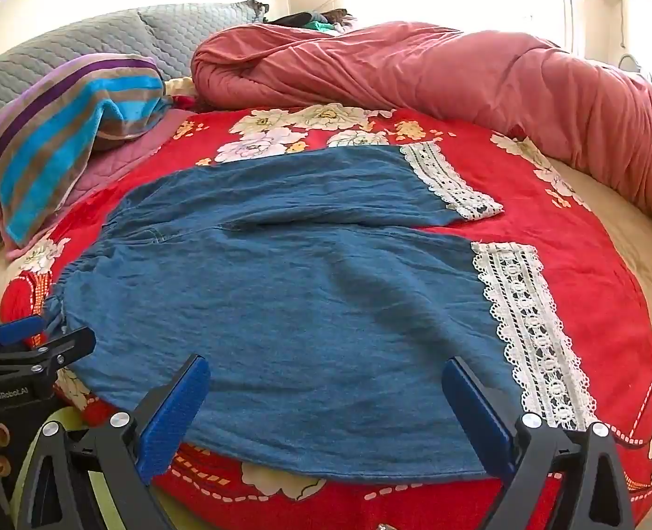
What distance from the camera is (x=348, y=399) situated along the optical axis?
0.15 metres

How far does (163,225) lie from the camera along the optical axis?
0.29 meters

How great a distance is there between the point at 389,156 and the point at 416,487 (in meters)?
0.41

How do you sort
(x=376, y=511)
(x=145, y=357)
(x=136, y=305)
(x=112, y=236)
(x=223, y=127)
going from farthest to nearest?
(x=223, y=127) → (x=112, y=236) → (x=136, y=305) → (x=145, y=357) → (x=376, y=511)

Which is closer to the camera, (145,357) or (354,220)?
(145,357)

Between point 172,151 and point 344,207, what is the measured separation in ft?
1.59

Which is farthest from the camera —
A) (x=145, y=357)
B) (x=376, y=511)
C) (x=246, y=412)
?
(x=145, y=357)

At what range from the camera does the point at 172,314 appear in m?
0.21

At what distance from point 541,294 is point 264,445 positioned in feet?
0.78

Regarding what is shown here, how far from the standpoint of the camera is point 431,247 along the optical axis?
0.25 meters

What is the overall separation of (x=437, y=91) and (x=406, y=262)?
0.49 metres

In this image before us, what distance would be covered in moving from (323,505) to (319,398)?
6.5cm

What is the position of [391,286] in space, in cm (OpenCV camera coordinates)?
(4.7, 1.5, 20.3)

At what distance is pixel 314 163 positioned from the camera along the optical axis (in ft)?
1.24

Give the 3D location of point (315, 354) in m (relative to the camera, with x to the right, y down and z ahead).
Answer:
(-0.007, 0.056, 0.173)

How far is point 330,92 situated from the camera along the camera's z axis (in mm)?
598

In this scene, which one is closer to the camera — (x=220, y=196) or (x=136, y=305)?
(x=136, y=305)

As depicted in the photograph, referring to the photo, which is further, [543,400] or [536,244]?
[536,244]

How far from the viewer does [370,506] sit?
0.11 m

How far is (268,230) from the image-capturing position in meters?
0.27

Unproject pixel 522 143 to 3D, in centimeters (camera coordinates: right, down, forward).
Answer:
(41.0, -26.1, 46.0)

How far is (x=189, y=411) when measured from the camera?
0.282ft

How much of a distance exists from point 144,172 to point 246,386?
517 mm
